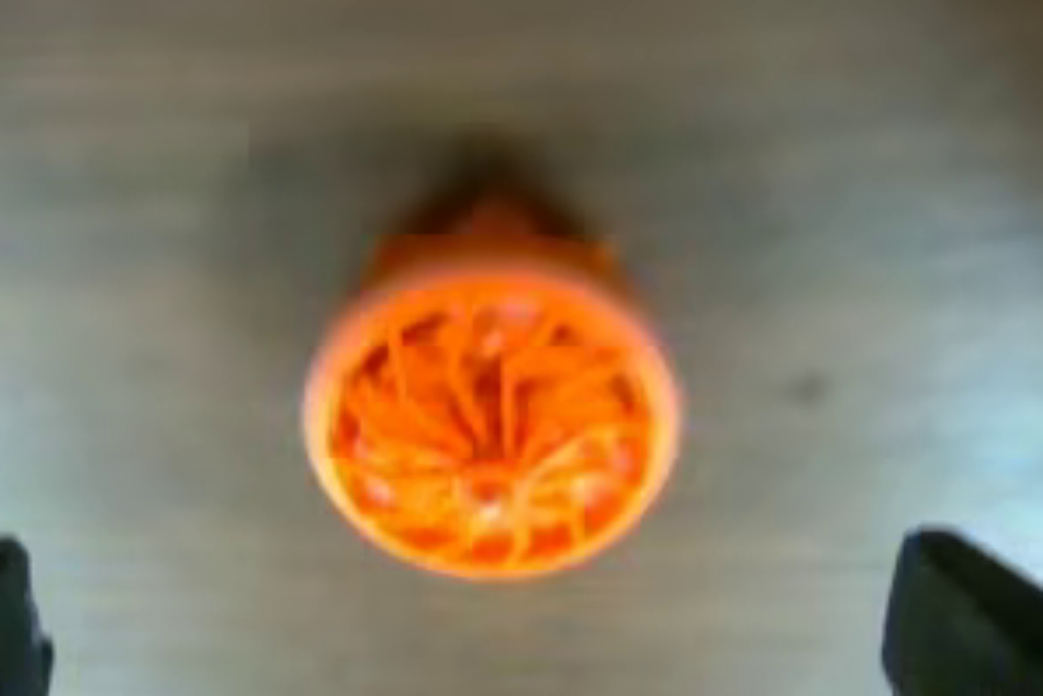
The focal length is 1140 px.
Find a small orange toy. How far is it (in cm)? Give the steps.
Position in the image: (491, 414)
Opposite edges: (367, 276), (625, 533)
Apparent size = √((625 - 367)² + (533 - 276)²) = 364 px
True size ≈ 4.9 cm
Depth = focal length × true size / apparent size = 1140 × 4.9 / 364 = 15.3 cm
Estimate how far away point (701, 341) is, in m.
0.18
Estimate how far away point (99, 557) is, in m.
0.20
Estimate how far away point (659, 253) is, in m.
0.17
